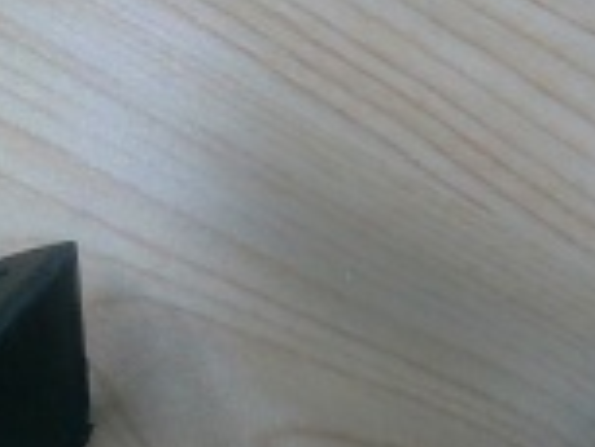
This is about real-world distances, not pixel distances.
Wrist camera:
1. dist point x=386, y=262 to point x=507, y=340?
approximately 0.019 meters
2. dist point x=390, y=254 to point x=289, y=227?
approximately 0.014 meters
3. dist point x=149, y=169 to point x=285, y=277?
approximately 0.026 meters
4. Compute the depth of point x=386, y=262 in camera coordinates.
approximately 0.112 meters
